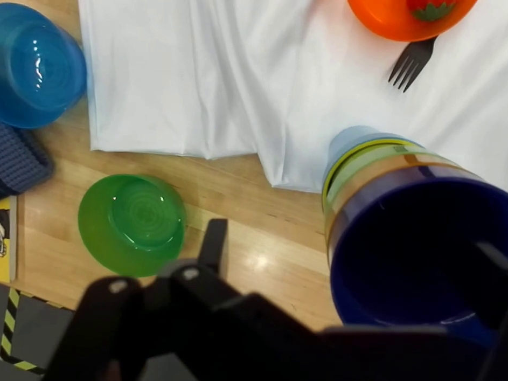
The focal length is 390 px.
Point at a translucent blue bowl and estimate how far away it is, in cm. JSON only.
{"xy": [25, 63], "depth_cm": 43.5}
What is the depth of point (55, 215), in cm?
48.7
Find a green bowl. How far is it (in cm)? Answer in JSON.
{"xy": [132, 213], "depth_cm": 47.1}
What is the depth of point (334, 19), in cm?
38.3
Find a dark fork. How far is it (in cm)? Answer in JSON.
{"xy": [415, 57], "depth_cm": 38.4}
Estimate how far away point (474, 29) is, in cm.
37.2
